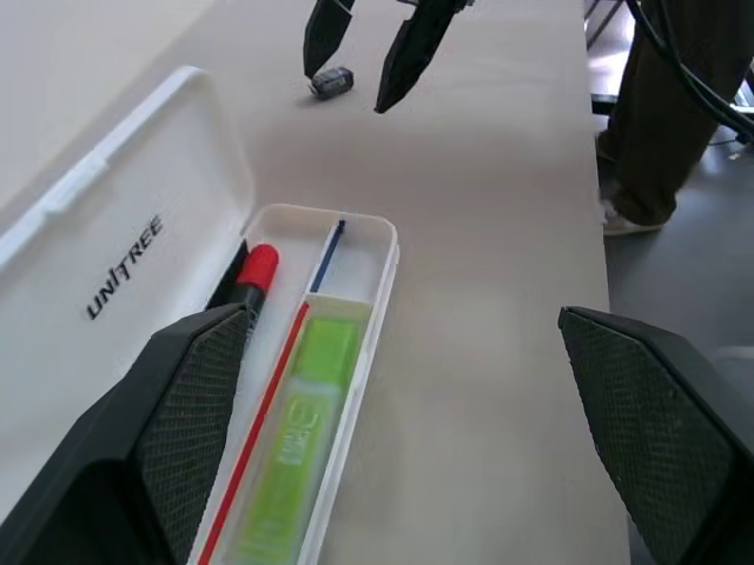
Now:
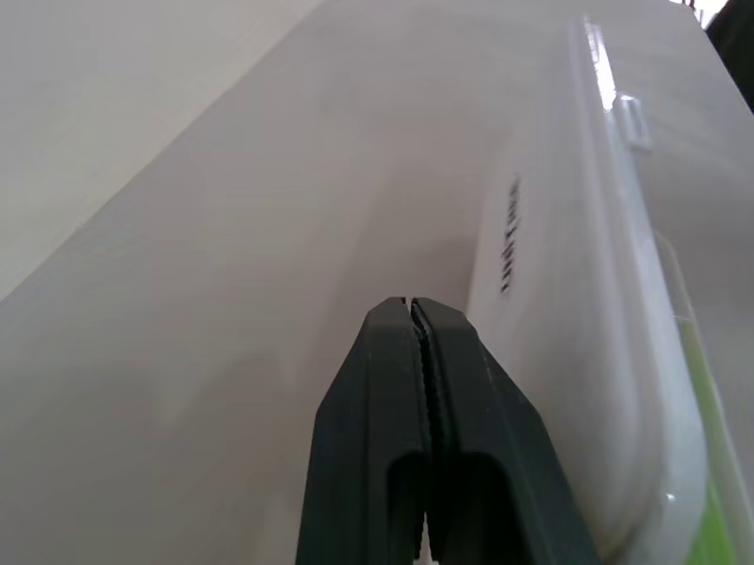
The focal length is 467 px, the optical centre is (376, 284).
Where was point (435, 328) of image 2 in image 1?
on the gripper
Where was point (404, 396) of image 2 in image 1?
on the gripper
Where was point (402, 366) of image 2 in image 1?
on the gripper
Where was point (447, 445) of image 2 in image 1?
on the gripper
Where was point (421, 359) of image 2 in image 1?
on the gripper
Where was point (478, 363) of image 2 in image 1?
on the gripper
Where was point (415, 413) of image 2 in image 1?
on the gripper
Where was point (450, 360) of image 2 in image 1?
on the gripper
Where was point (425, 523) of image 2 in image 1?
on the gripper
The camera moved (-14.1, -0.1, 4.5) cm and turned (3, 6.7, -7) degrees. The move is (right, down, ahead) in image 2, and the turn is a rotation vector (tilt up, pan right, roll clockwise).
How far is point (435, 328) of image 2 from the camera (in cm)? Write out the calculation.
Match in image 1: it moves with the camera, so can't triangulate
Estimated depth ≈ 7.6 cm
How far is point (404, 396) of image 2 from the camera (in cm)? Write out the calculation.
Match in image 1: it moves with the camera, so can't triangulate
Estimated depth ≈ 6.2 cm
